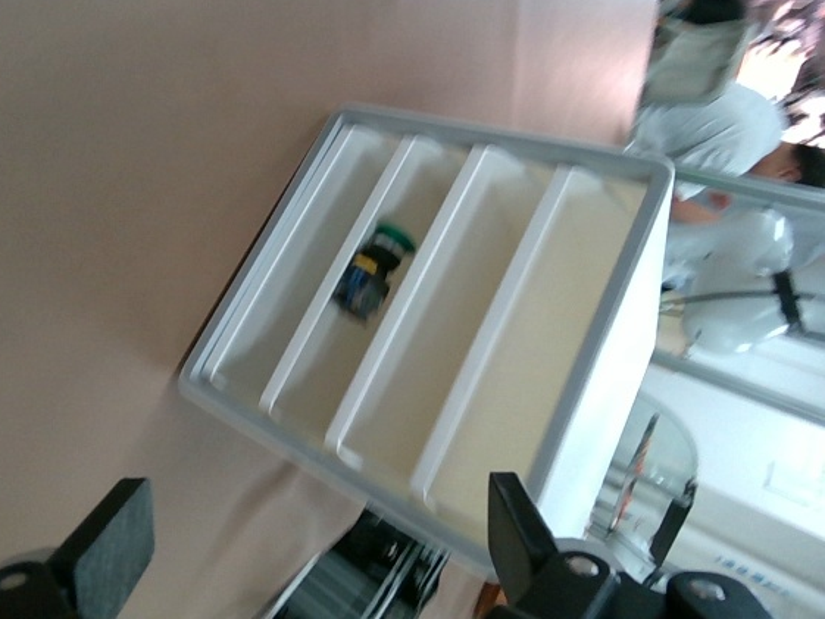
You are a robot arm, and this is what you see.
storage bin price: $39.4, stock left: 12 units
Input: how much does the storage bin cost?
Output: $39.4
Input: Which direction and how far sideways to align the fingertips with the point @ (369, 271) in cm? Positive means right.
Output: 1.8
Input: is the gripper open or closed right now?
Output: it's open, with the two fingers well apart.
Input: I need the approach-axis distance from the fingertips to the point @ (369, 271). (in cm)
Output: 28.6
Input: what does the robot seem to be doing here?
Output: it looks like it's picking or placing small parts in a sorting bin.
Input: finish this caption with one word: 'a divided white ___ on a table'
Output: tray
